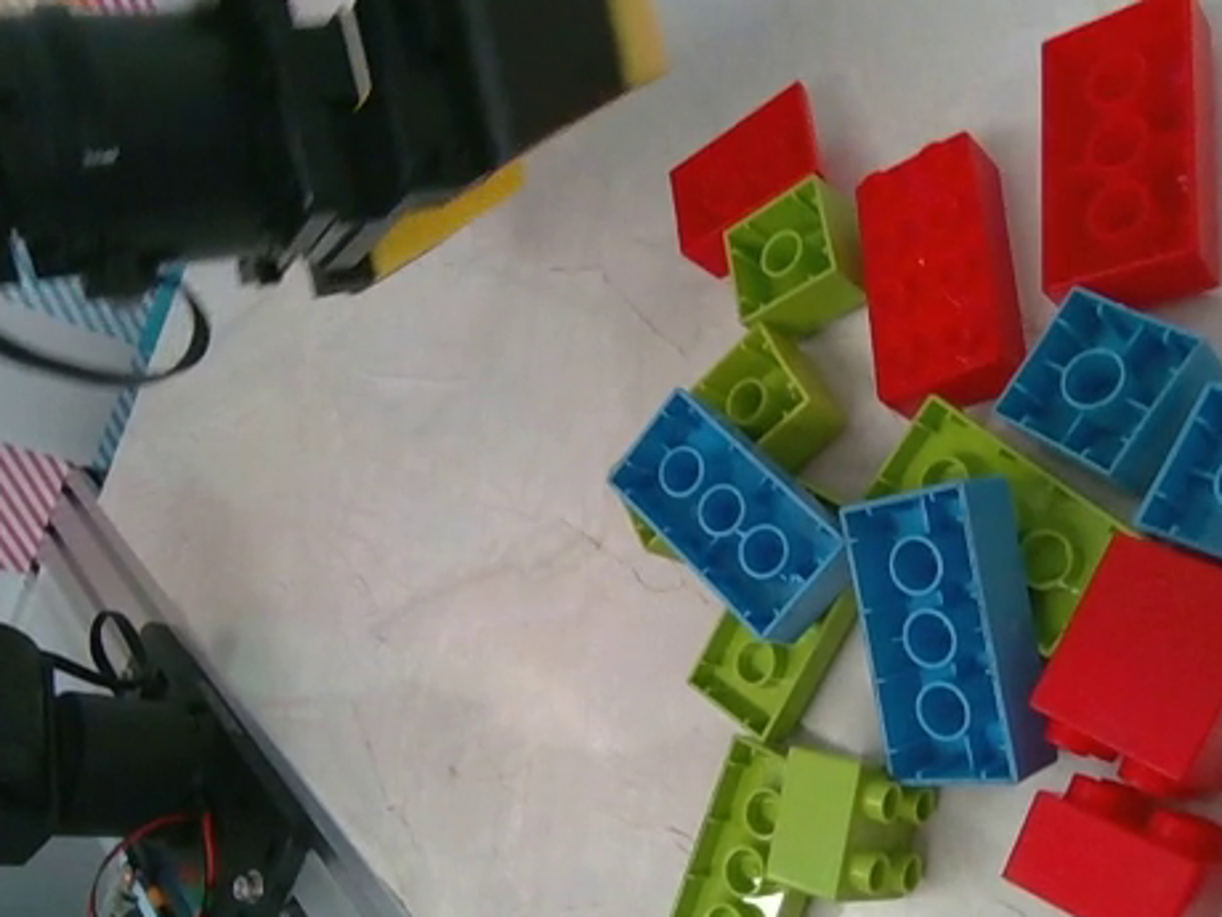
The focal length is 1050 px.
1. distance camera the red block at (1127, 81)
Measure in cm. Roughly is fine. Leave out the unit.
23
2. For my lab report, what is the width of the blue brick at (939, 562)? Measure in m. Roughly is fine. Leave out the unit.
0.03
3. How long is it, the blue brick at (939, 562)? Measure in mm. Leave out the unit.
62
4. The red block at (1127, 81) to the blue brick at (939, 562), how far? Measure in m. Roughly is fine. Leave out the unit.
0.11
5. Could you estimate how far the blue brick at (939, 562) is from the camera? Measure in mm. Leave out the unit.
219
